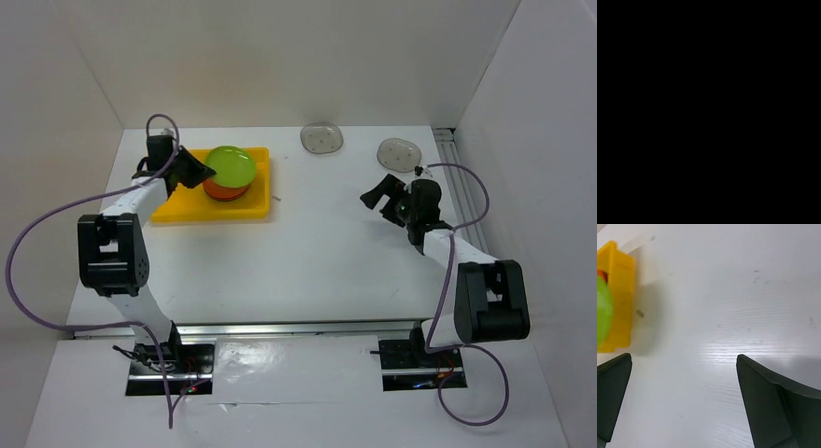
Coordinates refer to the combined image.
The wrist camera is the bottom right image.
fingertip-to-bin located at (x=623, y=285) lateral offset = Left by 14.5 centimeters
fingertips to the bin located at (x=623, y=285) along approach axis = 26.4 centimeters
